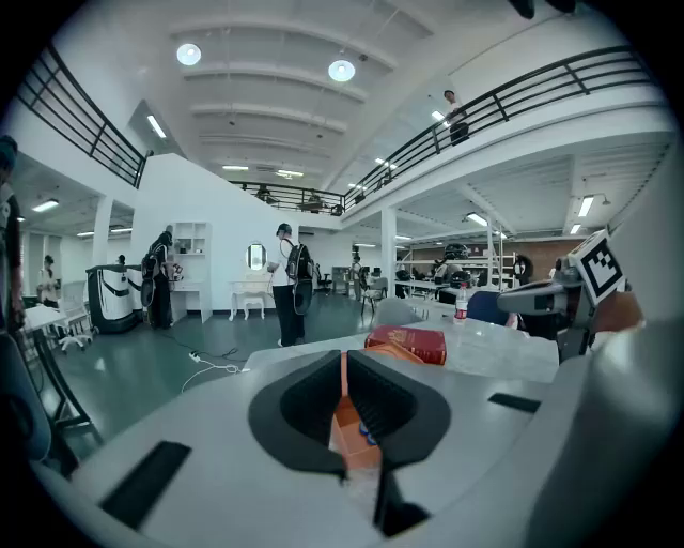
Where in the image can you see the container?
[350, 437]

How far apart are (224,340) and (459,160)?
4.254 meters

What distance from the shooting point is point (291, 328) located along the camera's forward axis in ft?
6.184

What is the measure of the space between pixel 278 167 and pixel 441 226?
741.7cm

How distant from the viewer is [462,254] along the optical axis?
6.836 ft

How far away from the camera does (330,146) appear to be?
574.5 cm

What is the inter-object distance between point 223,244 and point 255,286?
1.117 meters

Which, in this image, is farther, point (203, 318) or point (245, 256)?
point (245, 256)

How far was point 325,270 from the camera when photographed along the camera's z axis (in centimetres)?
628.0

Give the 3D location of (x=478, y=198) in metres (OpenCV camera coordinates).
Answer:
(2.770, -1.522, 2.538)

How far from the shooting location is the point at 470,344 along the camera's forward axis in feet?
1.708

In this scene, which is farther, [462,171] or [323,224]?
[323,224]

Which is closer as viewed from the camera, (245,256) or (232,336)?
(232,336)

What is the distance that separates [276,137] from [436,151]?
19.366 ft

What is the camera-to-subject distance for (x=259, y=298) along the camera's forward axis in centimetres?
291.9

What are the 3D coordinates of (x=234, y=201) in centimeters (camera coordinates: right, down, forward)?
(-225.5, -149.7, 285.2)

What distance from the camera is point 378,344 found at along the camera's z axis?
0.526 meters

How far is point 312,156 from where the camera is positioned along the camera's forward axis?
248.95 inches
